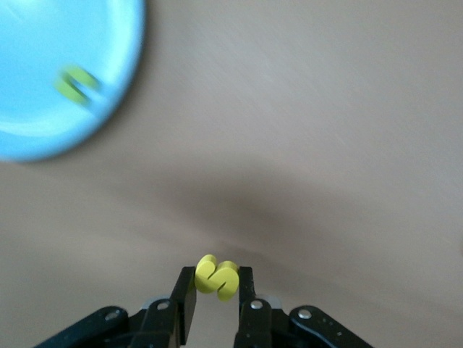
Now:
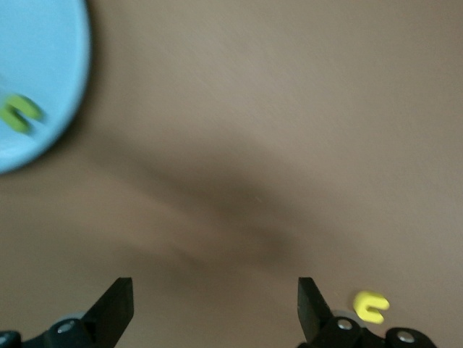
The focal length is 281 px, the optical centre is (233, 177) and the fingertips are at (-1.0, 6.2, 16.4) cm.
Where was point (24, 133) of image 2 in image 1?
[80, 104]
